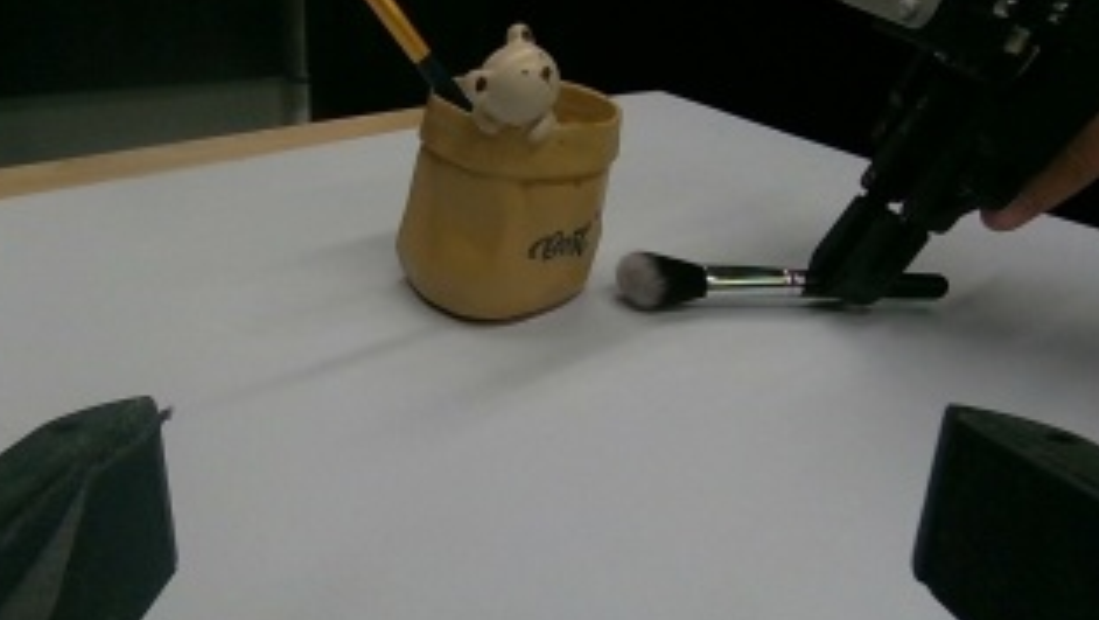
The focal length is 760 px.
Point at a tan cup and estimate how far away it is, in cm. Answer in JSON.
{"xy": [498, 232], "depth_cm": 27.9}
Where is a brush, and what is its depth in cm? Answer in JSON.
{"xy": [659, 278], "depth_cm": 31.2}
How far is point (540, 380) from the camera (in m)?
0.27
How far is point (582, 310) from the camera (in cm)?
32.0
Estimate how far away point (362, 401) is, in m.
0.25
